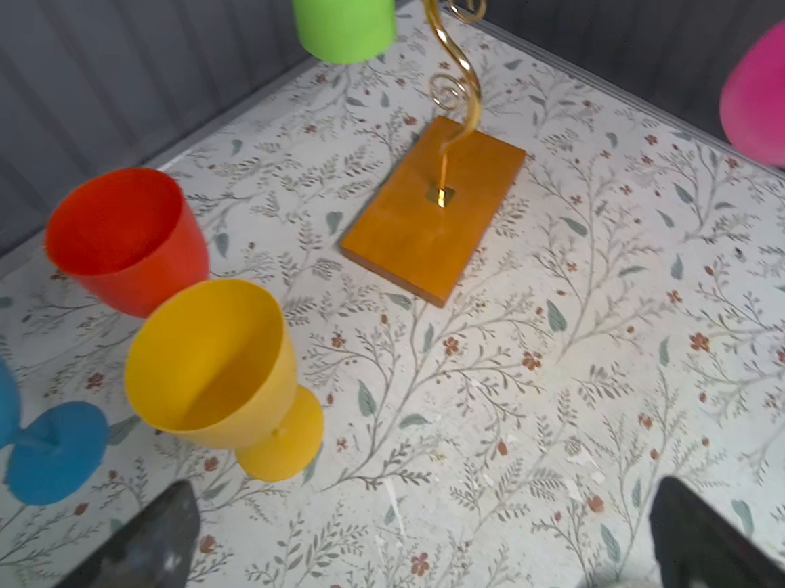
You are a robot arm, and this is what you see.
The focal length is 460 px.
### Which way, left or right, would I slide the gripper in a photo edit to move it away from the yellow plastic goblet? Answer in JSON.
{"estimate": "right"}

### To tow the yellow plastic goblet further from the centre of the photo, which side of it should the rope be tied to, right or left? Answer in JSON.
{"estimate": "left"}

